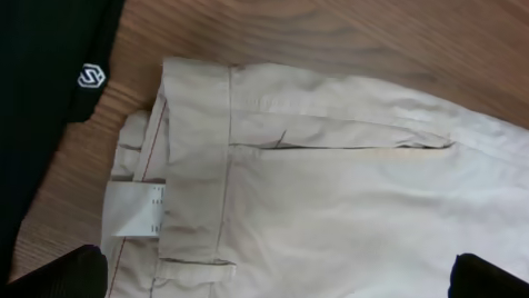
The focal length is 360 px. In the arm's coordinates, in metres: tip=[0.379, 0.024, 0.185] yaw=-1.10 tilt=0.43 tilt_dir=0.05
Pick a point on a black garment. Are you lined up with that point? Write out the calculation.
Black garment: pixel (25, 2)
Going straight down, the gripper lands at: (235, 164)
Error right in the picture ~ -0.139 m
Error up in the picture ~ 0.112 m
Picture right, in the arm's axes = (cos(yaw), sin(yaw)) = (cos(-1.10), sin(-1.10)) = (0.454, -0.891)
Picture up, in the arm's axes = (-sin(yaw), cos(yaw)) = (0.891, 0.454)
Move = error right * picture right + error up * picture up = -0.139 * (0.454, -0.891) + 0.112 * (0.891, 0.454) = (0.037, 0.175) m
Goal = tip + move = (0.379, 0.024) + (0.037, 0.175) = (0.416, 0.199) m
Distance to move = sqrt(0.037**2 + 0.175**2) = 0.179 m
Lined up (within 0.02 m)? 0.179 >= 0.02, so no
